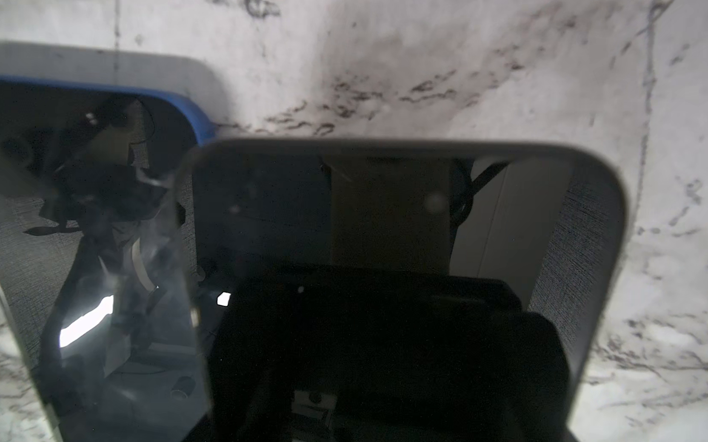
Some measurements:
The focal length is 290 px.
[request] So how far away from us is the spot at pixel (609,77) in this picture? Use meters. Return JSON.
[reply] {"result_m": 0.075}
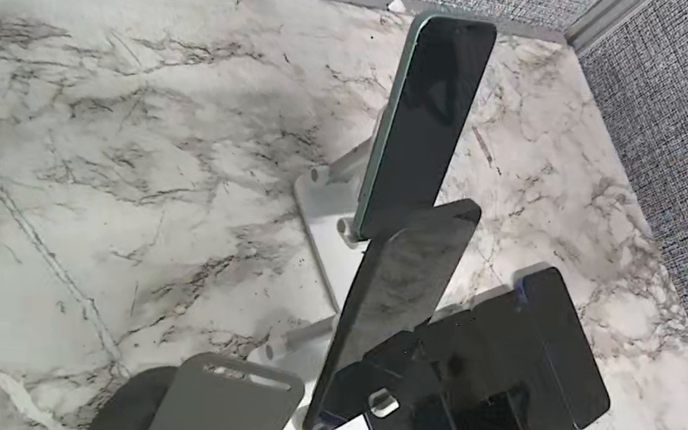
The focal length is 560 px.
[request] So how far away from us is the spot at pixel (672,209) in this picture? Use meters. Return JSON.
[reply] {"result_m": 0.769}
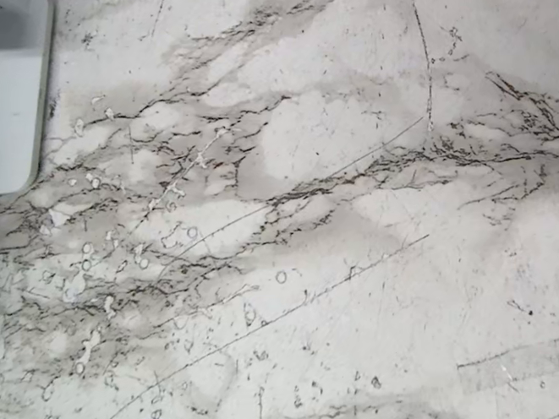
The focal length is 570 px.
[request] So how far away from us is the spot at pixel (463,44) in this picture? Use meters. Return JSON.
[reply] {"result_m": 0.265}
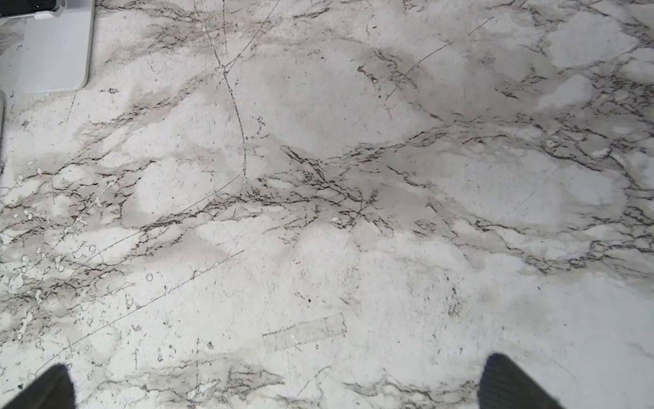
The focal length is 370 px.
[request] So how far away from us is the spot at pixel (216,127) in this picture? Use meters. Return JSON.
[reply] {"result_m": 0.286}
